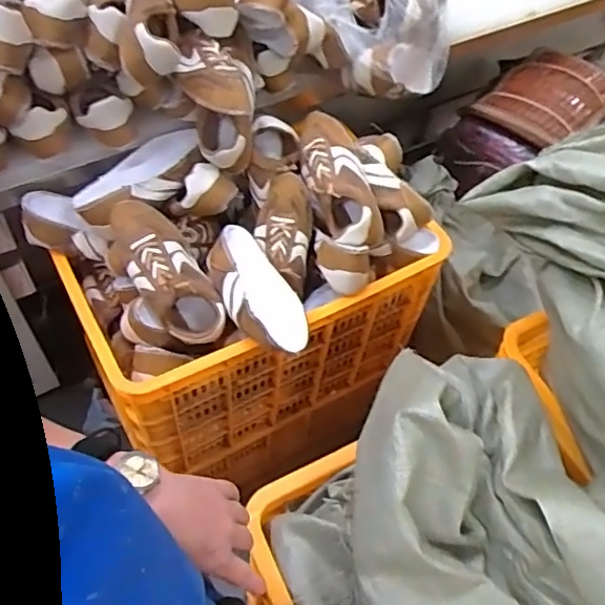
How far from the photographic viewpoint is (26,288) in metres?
1.172

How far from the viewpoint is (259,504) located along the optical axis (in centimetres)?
68.7

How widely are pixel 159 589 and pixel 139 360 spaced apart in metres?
0.597

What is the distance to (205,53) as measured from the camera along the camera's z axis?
34.04 inches

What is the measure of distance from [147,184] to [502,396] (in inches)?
24.04

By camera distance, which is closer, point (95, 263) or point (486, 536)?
point (486, 536)

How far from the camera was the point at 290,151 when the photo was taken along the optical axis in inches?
38.94

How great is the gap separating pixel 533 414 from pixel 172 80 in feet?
2.219

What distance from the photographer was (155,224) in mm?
886

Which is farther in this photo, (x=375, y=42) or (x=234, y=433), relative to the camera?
(x=234, y=433)

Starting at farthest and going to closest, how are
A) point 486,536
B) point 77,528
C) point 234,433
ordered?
point 234,433 > point 486,536 > point 77,528

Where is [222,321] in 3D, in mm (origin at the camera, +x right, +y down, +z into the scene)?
(-120, 29, 885)

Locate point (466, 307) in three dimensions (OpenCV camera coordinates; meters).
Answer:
(0.333, 0.010, 1.204)

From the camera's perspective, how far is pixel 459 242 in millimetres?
1245

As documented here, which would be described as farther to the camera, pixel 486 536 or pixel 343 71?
pixel 343 71

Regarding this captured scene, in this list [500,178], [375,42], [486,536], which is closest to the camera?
[486,536]

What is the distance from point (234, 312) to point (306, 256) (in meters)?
0.173

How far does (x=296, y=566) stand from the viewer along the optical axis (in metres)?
0.642

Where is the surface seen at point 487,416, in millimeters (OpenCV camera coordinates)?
(223, 137, 715)

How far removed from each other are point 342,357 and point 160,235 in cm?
44.0

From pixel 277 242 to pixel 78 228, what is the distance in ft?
1.025

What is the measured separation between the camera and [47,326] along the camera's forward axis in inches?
54.28

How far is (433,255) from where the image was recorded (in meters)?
1.009
